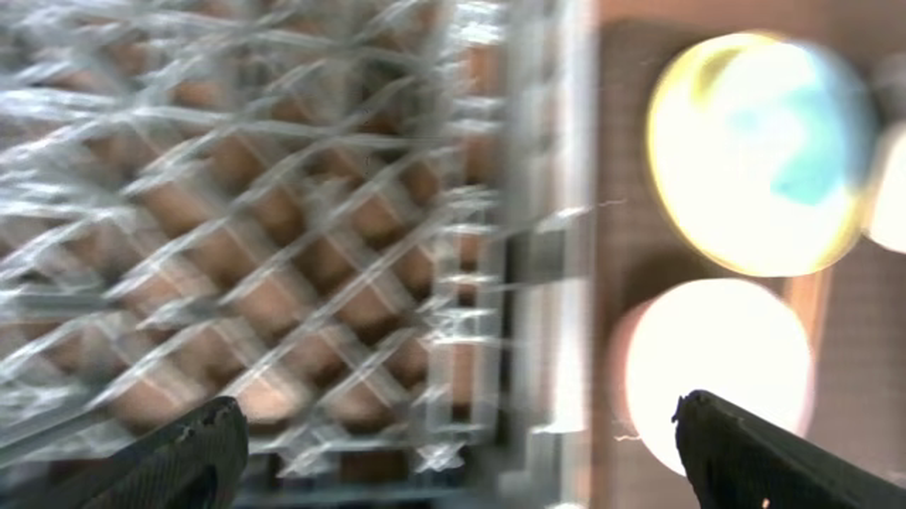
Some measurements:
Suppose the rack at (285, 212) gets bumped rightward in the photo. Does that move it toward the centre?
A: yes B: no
A
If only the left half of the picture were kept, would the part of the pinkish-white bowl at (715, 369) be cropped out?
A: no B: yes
B
